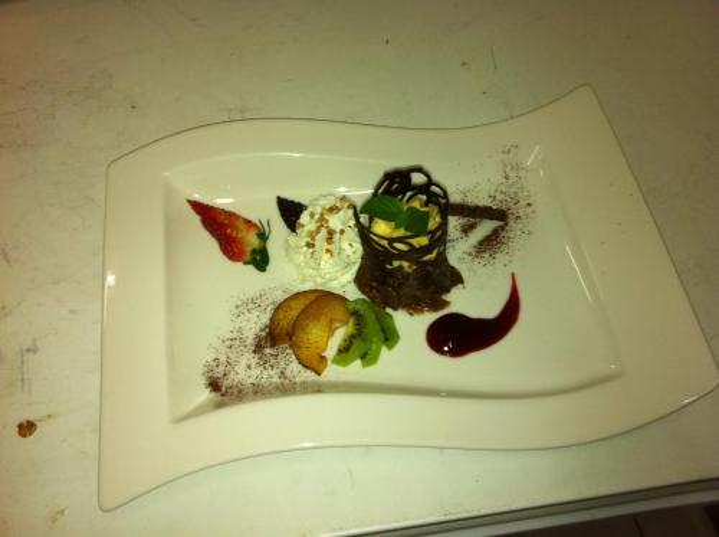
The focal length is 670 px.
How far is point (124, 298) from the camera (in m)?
0.336
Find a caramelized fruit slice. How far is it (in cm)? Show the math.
Location: (318, 328)
Edge pixels: (302, 364), (334, 294)
Apparent size = sqrt((334 - 302)^2 + (364 - 294)^2) = 77 px
Physical size ≈ 4.0 cm
Depth = focal length * physical size / apparent size = 670 * 4.0 / 77 = 34.8 cm
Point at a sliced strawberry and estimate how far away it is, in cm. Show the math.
Location: (235, 235)
Edge pixels: (187, 200), (268, 261)
Apparent size = sqrt((268 - 187)^2 + (261 - 200)^2) = 101 px
Physical size ≈ 5.6 cm
Depth = focal length * physical size / apparent size = 670 * 5.6 / 101 = 37.1 cm
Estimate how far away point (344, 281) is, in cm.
37.1
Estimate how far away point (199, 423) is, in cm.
30.9
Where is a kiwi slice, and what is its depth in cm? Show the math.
Location: (353, 340)
Edge pixels: (345, 366), (358, 311)
Apparent size = sqrt((358 - 345)^2 + (366 - 311)^2) = 57 px
Physical size ≈ 2.9 cm
Depth = focal length * physical size / apparent size = 670 * 2.9 / 57 = 34.1 cm
